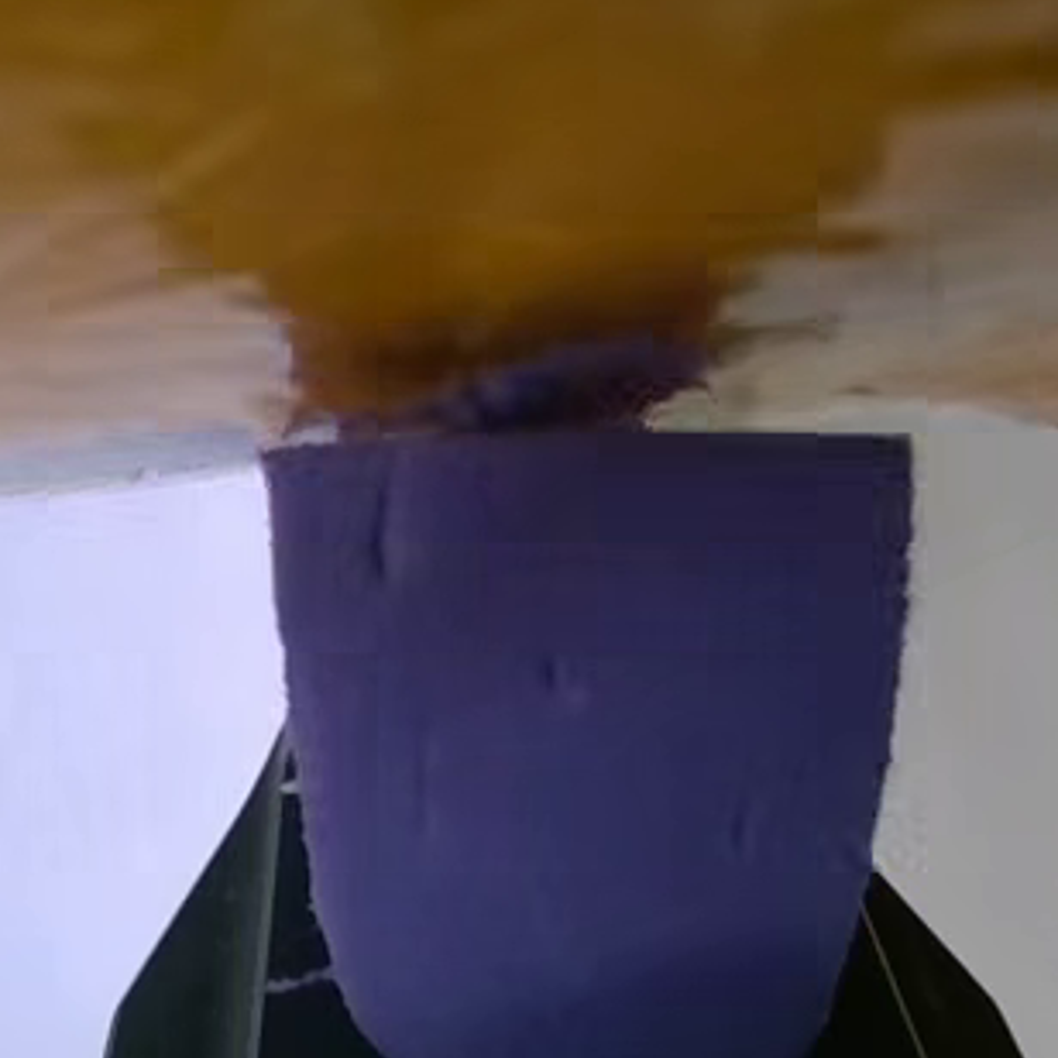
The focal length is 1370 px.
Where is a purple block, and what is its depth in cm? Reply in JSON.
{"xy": [595, 657], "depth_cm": 5.7}
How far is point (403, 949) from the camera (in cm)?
6.0
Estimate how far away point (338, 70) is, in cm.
4.5
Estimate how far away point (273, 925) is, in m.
0.065
